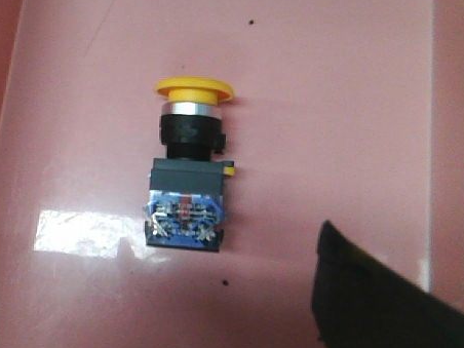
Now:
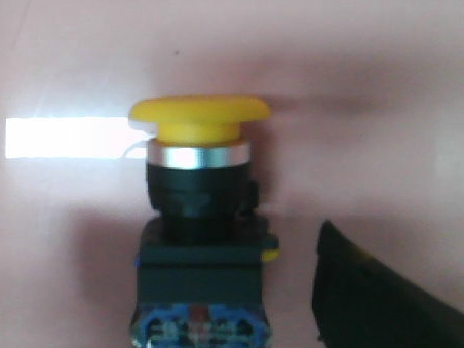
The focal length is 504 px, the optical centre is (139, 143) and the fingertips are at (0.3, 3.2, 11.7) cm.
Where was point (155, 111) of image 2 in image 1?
[169, 82]
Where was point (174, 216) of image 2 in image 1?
[174, 143]
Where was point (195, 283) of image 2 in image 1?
[184, 180]
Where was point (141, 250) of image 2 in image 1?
[153, 164]
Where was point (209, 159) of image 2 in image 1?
[199, 110]
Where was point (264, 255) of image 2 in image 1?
[225, 169]
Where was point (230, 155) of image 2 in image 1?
[211, 111]
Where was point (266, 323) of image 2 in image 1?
[224, 209]
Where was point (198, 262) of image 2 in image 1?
[187, 168]
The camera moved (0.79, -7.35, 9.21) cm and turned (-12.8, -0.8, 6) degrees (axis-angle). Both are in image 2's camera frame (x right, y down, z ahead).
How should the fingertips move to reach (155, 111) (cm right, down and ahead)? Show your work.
Match in image 1: (169, 82)
Lens distortion: small
Corrected for the turn = (169, 82) rotated by (12.8, 0.8, -6) degrees = (165, -41)
Disparity in y = -41 - 111 = -152 px
Pixels from centre = -41 - 143 = -184 px
Depth = (focal length * move down - pixels from centre * move ahead) / disparity = (504 * (-7.35) - (-184) * 9.21) / (-152) = (-3704.4 - (-1694.64)) / (-152) = -2009.76 / (-152) = 13.2 cm
Right of the camera = (x - centre x) * depth / focal length = (155 - 139) * 13.2 / 504 = 0.4 cm
Down from the camera = (y - centre y) * depth / focal length = (111 - 143) * 13.2 / 504 = -0.8 cm
From the fingertips = (right, down, depth) - fingertips = (0.4, -0.8, 13.2) - (0.3, 3.2, 11.7) = (0.1, -4.0, 1.5) cm
Between the fingers? no
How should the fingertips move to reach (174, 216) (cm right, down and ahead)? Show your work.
Match in image 1: (174, 143)
Lens distortion: small
Corrected for the turn = (174, 143) rotated by (12.8, 0.8, -6) degrees = (176, 24)
Disparity in y = 24 - 216 = -192 px
Pixels from centre = 24 - 143 = -119 px
Depth = (focal length * move down - pixels from centre * move ahead) / disparity = (504 * (-7.35) - (-119) * 9.21) / (-192) = (-3704.4 - (-1095.99)) / (-192) = -2608.41 / (-192) = 13.6 cm
Right of the camera = (x - centre x) * depth / focal length = (174 - 139) * 13.6 / 504 = 0.9 cm
Down from the camera = (y - centre y) * depth / focal length = (216 - 143) * 13.6 / 504 = 2.0 cm
From the fingertips = (right, down, depth) - fingertips = (0.9, 2.0, 13.6) - (0.3, 3.2, 11.7) = (0.6, -1.2, 1.9) cm
Between the fingers? no
